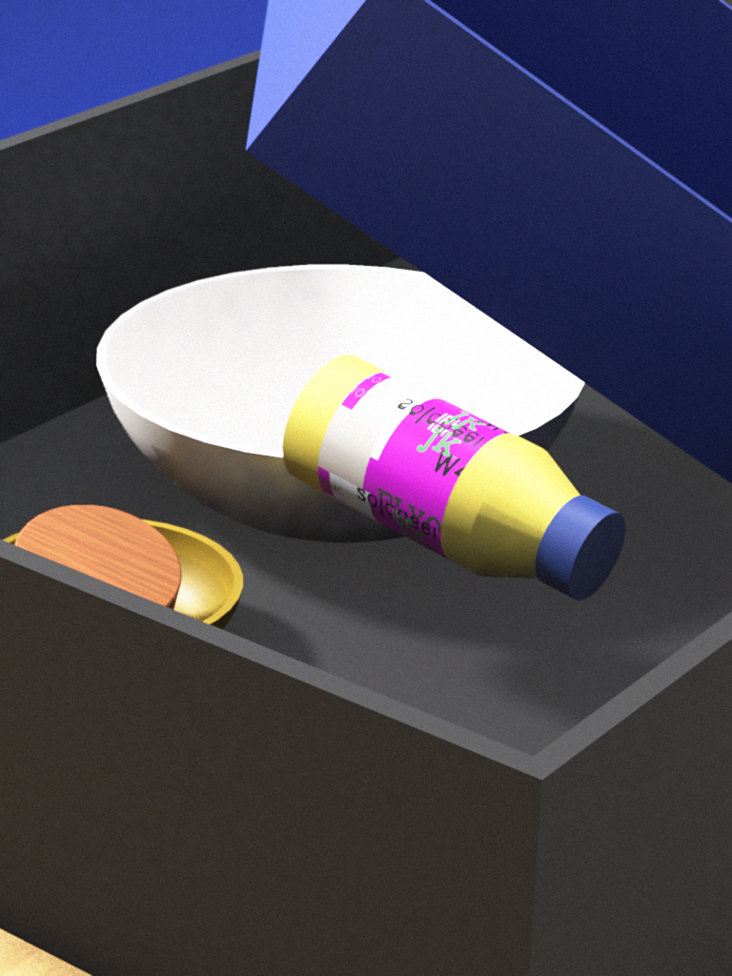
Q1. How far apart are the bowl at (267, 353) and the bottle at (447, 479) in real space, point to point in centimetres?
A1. Somewhere around 23.2 cm.

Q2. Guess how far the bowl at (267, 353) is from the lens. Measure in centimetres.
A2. Maybe 106.4 cm.

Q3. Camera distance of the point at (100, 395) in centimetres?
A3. Close to 108.9 cm.

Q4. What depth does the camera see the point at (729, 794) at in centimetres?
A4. 71.3 cm, roughly.

